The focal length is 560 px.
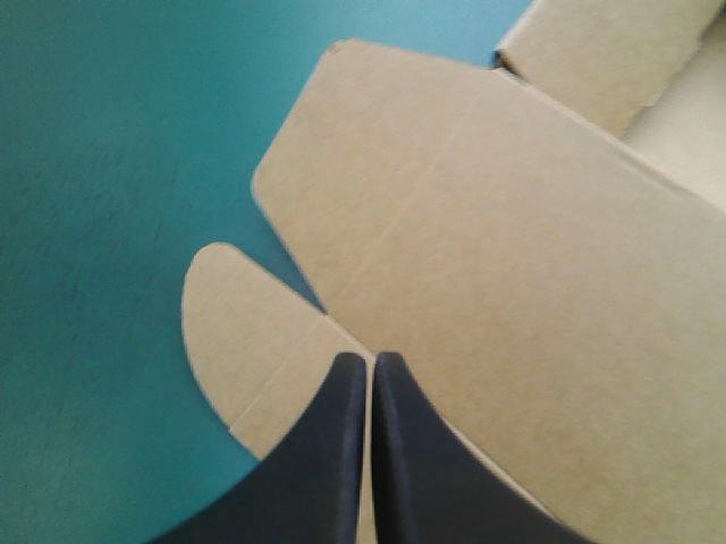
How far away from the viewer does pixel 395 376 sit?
106 mm

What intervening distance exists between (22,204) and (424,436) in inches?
16.71

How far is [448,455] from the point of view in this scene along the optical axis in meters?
0.080

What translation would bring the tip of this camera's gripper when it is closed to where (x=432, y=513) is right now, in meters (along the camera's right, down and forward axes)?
(0.007, -0.001, -0.057)

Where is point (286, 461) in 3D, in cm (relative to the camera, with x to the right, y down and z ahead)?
(-1.0, 3.0, 7.8)

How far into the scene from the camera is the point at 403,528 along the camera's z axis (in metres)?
0.063

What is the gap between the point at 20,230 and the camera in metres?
0.411

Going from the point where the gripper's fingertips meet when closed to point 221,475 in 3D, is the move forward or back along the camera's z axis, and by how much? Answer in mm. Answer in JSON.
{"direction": "forward", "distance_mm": 227}

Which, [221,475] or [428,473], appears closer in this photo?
[428,473]

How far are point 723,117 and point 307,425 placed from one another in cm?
41.0

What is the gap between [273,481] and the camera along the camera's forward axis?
0.073 metres

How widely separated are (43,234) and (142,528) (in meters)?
0.216

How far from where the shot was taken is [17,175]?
42.3 centimetres

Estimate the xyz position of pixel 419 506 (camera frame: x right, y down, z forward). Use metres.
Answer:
(0.007, 0.031, 0.067)

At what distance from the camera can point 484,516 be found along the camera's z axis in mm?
65

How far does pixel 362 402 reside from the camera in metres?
0.098

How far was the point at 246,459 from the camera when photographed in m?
0.351

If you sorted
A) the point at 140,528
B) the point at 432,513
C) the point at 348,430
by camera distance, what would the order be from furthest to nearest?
the point at 140,528, the point at 348,430, the point at 432,513

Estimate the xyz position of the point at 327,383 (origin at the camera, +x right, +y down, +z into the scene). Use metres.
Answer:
(-0.006, 0.025, 0.102)

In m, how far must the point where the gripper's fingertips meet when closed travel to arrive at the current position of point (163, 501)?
0.286

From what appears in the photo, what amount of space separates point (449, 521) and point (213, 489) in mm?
324

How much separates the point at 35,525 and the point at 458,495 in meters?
0.383

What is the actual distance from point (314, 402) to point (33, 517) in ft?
1.167

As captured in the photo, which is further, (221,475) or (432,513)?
(221,475)

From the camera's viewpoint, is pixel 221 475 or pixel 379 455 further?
pixel 221 475

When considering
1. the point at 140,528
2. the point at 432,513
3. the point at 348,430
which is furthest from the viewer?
the point at 140,528
